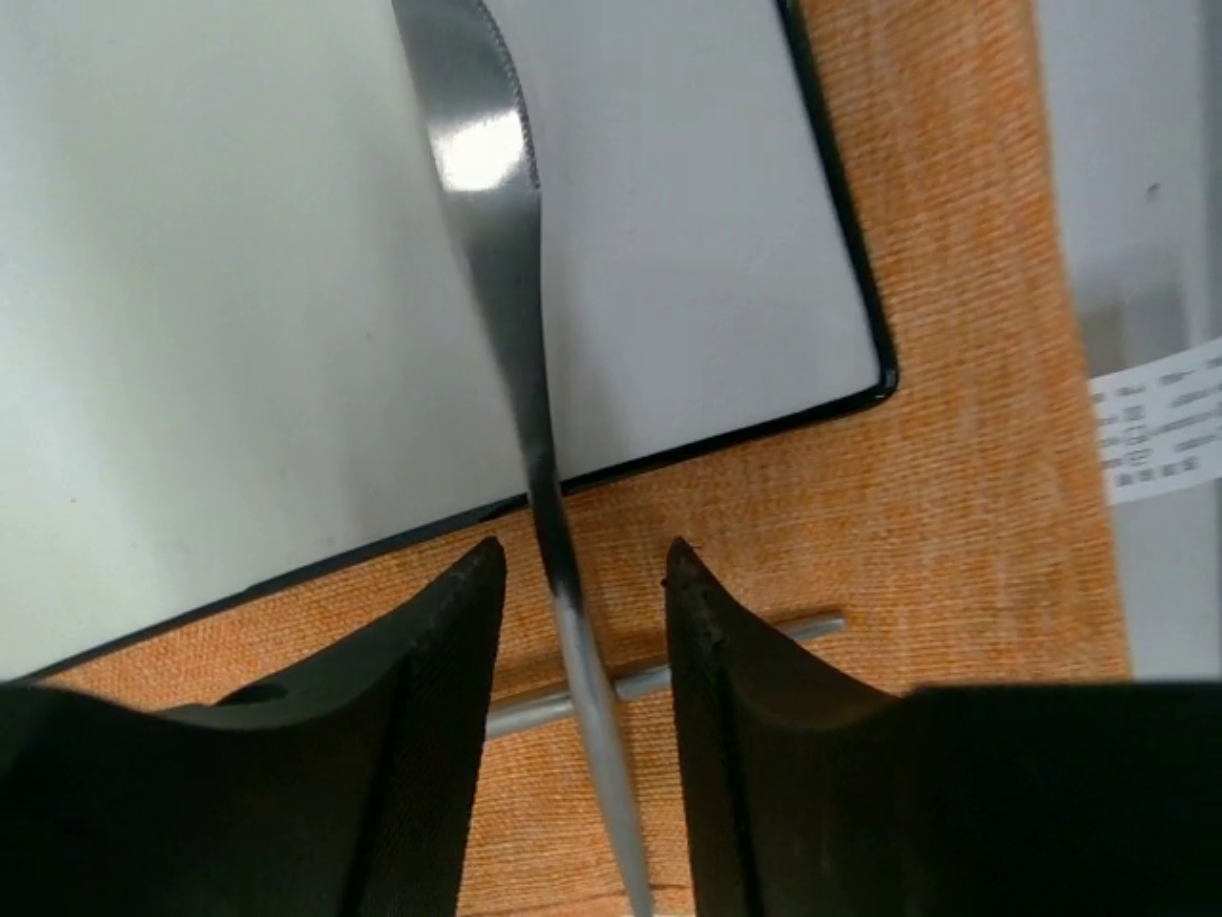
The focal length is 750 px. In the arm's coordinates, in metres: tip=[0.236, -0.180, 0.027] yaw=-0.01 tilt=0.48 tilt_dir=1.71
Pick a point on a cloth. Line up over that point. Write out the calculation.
Cloth: at (940, 514)
Where the gripper would land: (580, 549)
Error right in the image ≈ 0.067 m
Error up in the image ≈ 0.012 m
Image right, in the arm's axes = (cos(yaw), sin(yaw)) = (cos(-0.01), sin(-0.01)) = (1.000, -0.010)
Image up, in the arm's axes = (-sin(yaw), cos(yaw)) = (0.010, 1.000)
Move = error right × image right + error up × image up = 0.067 × (1.000, -0.010) + 0.012 × (0.010, 1.000) = (0.067, 0.011) m
New position = tip + move = (0.236, -0.180) + (0.067, 0.011) = (0.303, -0.169) m
Length of the move = √(0.067² + 0.011²) = 0.068 m
Lined up before the move (within 0.02 m)? 0.068 ≥ 0.02, so no
